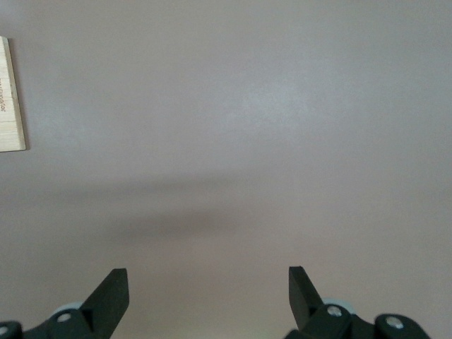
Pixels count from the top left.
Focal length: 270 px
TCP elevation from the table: 0.442 m
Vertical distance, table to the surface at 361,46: 0.000 m
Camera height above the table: 0.596 m
